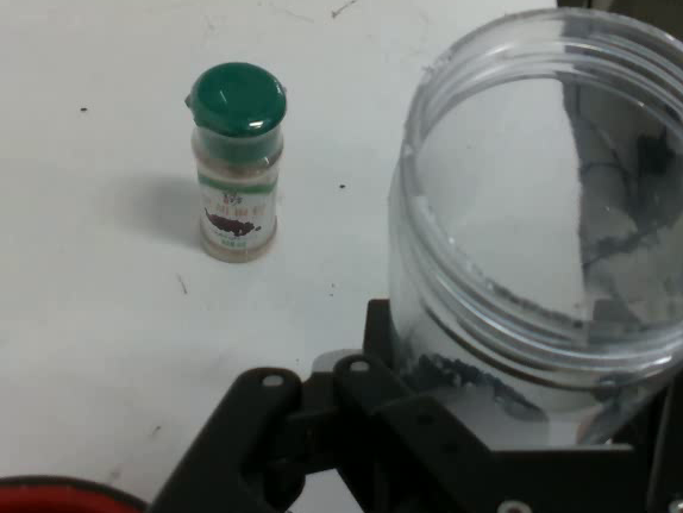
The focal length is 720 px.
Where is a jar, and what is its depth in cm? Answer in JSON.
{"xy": [236, 101], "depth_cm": 28.1}
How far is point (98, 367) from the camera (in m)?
0.33
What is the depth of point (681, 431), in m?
0.12
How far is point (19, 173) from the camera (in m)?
0.37
